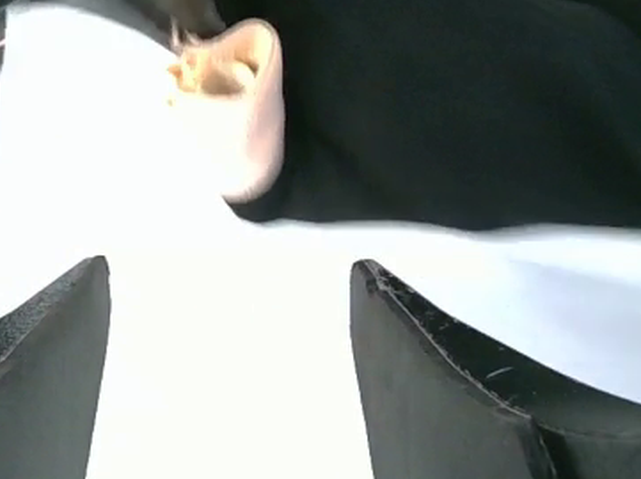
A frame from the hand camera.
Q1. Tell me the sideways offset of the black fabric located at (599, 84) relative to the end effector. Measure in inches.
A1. right: 3.8

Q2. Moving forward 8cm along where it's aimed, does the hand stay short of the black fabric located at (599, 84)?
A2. No.

